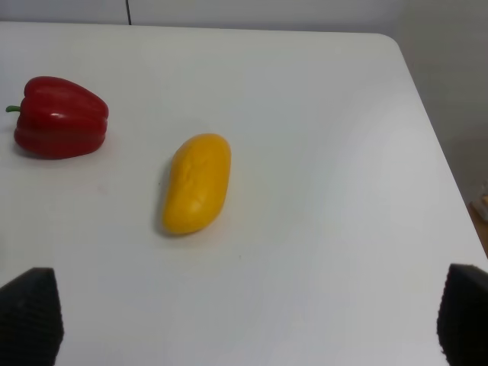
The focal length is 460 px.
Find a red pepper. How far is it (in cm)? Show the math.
Pixel: (62, 123)
Endpoints: (42, 155), (72, 83)
Size in the image = √((72 - 42)² + (155 - 83)²) = 78 px
Physical size ≈ 8.0 cm
Distance = focal length × physical size / size in the image = 460 × 8.0 / 78 = 47.2 cm
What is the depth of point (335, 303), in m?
0.401
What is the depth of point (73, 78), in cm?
58.0
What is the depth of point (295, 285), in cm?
41.1
